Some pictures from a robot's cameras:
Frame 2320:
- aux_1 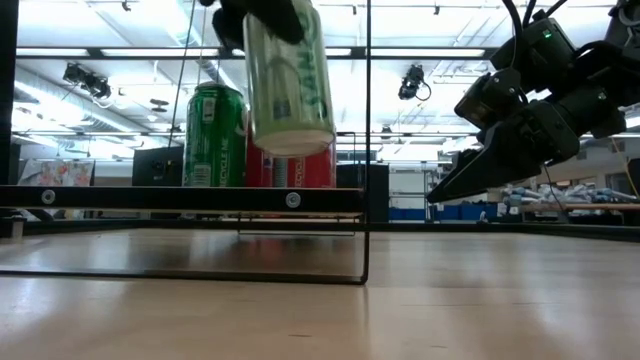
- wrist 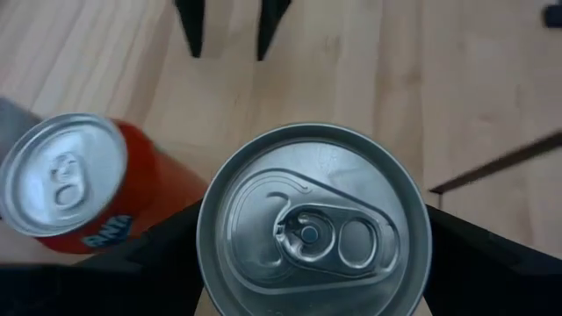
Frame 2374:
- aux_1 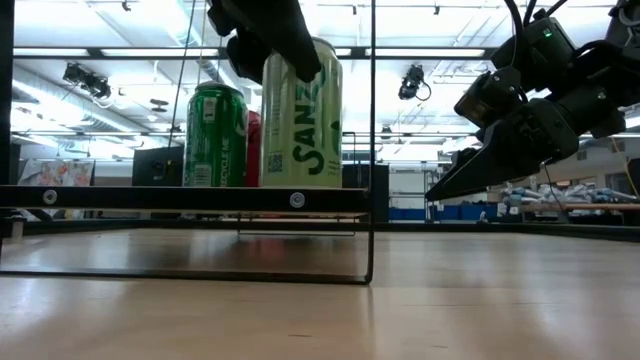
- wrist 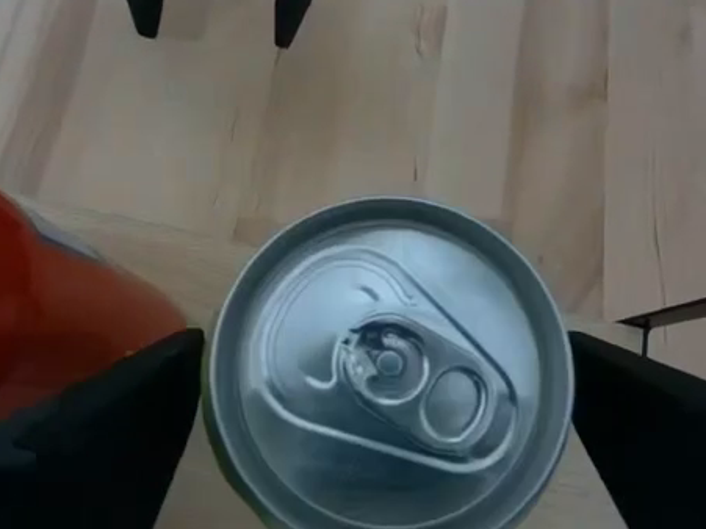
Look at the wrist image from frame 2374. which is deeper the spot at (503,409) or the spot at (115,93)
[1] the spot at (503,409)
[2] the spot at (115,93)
2
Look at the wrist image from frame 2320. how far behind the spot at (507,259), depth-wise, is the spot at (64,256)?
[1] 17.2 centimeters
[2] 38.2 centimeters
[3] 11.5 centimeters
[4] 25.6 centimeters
1
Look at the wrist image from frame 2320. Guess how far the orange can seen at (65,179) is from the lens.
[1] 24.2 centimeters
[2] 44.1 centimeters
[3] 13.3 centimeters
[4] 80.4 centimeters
3
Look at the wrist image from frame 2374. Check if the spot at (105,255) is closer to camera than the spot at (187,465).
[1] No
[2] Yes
1
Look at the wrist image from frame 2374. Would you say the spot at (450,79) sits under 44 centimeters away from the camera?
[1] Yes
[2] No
1
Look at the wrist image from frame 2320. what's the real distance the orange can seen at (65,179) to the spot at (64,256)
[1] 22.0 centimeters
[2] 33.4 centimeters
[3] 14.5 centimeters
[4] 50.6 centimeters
3
